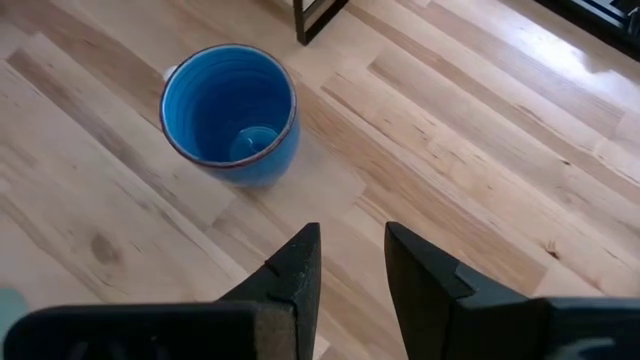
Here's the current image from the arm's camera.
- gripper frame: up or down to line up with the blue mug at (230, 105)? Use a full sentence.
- To aim directly at the blue mug at (230, 105), the end effector must shift, in its own frame, up.
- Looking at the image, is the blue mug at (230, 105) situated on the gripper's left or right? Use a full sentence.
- The blue mug at (230, 105) is positioned to the gripper's left.
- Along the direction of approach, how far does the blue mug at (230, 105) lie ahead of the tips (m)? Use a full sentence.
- The along-axis distance from the fingertips to the blue mug at (230, 105) works out to 0.175 m.
